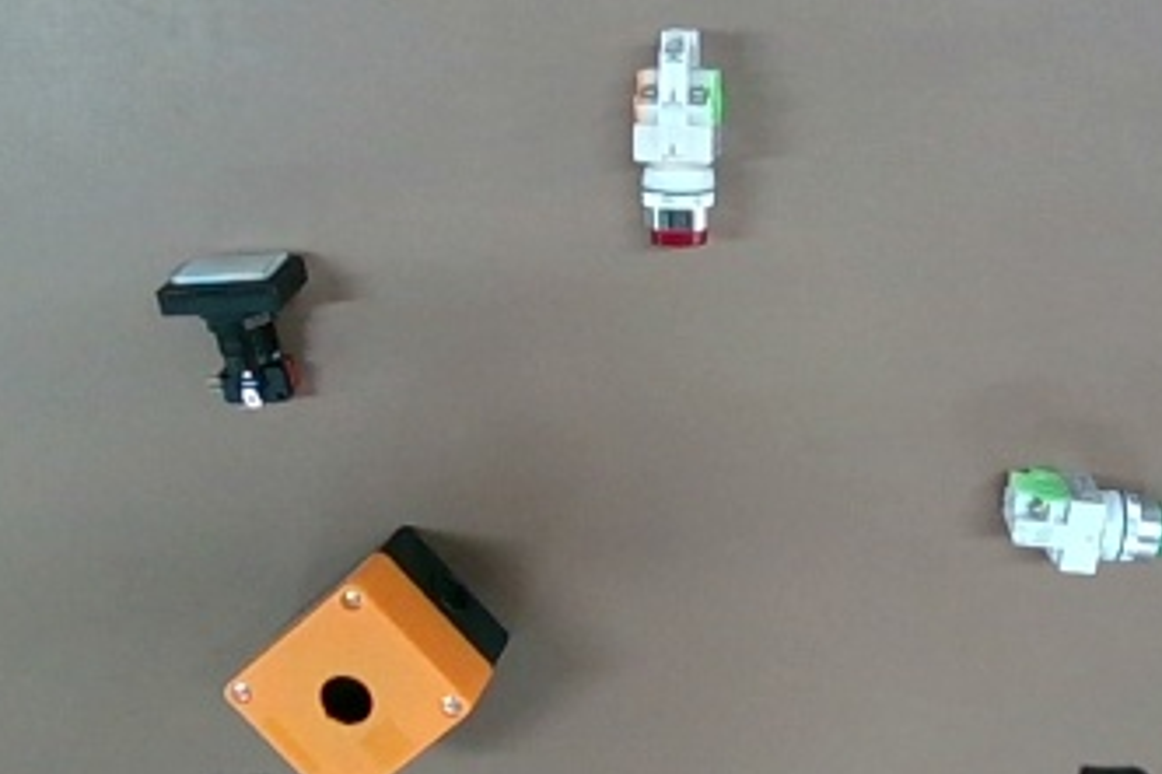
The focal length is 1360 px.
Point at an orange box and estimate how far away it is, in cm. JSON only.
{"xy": [383, 670], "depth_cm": 53.9}
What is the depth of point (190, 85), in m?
0.556
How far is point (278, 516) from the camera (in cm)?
59.4
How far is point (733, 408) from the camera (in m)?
0.570
